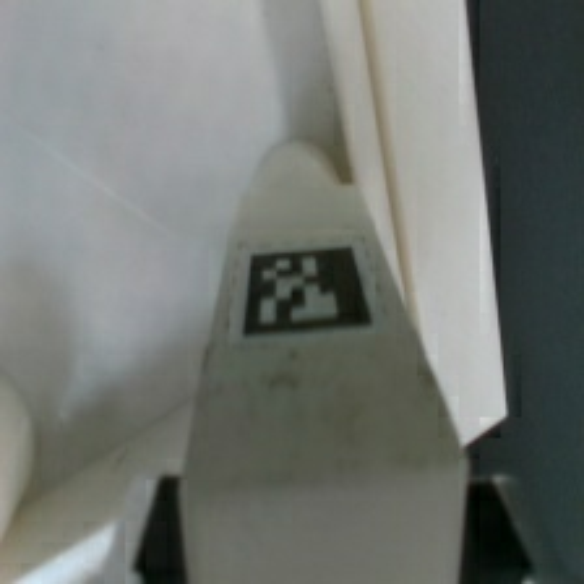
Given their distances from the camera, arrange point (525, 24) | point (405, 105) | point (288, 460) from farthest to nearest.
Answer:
point (525, 24) → point (405, 105) → point (288, 460)

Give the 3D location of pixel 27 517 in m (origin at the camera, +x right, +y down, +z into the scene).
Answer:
(-0.092, 0.044, 0.141)

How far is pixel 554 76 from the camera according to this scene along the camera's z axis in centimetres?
12.7

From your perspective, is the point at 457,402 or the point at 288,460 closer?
the point at 288,460

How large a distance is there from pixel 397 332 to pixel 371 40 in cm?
4.7

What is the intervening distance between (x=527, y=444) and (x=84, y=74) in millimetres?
169

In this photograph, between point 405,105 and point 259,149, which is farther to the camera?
point 259,149

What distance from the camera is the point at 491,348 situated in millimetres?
116

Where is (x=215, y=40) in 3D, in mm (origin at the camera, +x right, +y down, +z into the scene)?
(-23, -40, 118)

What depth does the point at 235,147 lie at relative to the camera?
0.125 metres

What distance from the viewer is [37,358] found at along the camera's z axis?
13.7cm

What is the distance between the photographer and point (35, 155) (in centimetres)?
12.3

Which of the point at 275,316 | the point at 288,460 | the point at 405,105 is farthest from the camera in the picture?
the point at 405,105

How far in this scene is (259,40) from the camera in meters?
0.119

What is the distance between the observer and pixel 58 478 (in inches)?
5.80

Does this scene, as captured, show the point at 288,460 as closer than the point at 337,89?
Yes

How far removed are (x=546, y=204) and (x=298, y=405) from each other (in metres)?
0.120

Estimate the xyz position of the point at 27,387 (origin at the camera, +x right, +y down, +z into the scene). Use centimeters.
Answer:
(-9.1, 1.9, 13.9)

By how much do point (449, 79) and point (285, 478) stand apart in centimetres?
7.6

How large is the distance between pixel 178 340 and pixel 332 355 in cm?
8.8

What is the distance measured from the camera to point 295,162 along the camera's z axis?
11.8 centimetres

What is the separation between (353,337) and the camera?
2.60 inches

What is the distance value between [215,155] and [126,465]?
0.066m
